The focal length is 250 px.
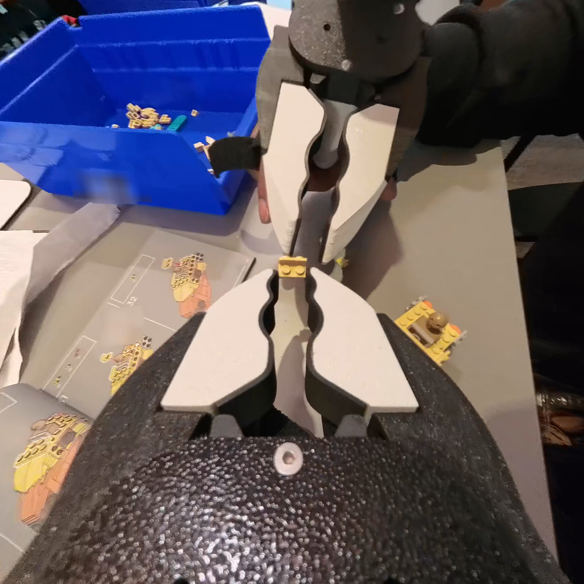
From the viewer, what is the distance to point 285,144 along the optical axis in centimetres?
13.3

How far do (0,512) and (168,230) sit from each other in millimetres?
245

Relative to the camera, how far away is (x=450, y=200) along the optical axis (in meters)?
0.252

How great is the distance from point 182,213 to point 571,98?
16.24 inches

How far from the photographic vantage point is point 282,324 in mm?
217

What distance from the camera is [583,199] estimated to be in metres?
0.216

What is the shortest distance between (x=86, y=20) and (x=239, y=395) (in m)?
0.503

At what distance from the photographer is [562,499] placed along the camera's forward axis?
0.533ft

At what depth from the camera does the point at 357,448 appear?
0.051 metres

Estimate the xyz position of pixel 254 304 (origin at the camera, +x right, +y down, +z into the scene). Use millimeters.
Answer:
(-15, 5, 98)

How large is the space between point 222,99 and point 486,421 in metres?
0.464

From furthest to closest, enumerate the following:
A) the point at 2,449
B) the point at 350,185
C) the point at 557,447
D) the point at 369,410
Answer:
the point at 557,447 → the point at 2,449 → the point at 350,185 → the point at 369,410

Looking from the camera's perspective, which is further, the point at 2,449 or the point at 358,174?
the point at 2,449

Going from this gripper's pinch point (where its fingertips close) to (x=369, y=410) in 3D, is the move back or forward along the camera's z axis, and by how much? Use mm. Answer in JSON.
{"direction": "back", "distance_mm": 81}

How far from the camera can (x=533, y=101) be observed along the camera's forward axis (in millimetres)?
237

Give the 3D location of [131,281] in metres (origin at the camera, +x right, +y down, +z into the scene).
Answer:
(-0.164, -0.011, 0.251)

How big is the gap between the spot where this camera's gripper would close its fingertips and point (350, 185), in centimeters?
5.8

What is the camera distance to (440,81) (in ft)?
0.731

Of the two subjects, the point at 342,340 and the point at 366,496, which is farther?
the point at 342,340

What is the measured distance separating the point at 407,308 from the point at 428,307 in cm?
3.4

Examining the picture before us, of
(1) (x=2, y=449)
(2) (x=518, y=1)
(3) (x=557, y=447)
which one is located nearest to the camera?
(1) (x=2, y=449)

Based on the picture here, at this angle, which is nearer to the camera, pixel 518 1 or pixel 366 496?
pixel 366 496

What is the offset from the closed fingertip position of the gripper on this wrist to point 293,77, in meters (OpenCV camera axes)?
(0.002, -0.107, -0.009)

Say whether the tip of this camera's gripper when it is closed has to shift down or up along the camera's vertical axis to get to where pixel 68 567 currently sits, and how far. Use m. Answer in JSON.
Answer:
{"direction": "down", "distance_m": 0.052}

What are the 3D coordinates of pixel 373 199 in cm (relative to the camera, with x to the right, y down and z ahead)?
(4.5, -5.1, 13.5)

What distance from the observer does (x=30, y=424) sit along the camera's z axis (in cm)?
16.9

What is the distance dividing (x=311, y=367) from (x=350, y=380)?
0.038 feet
